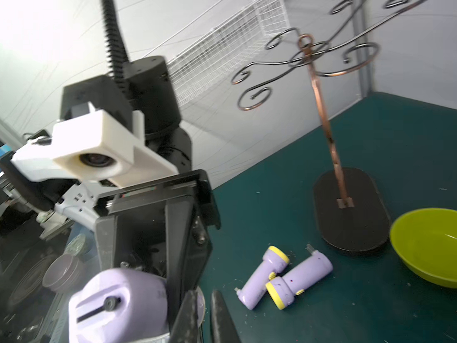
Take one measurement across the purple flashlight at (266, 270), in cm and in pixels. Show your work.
Physical size ≈ 12.4 cm
Edges: (242, 303), (281, 251)
Size in the image = sqrt((281 - 242)^2 + (303 - 251)^2) = 65 px
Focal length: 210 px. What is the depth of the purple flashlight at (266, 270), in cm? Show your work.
Depth = focal length * physical size / size in the image = 210 * 12.4 / 65 = 40.1 cm
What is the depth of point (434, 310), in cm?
29.6
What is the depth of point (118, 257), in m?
0.144
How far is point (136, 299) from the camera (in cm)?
9.7
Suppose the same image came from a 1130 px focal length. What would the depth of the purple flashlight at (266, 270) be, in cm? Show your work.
Depth = focal length * physical size / size in the image = 1130 * 12.4 / 65 = 215.6 cm
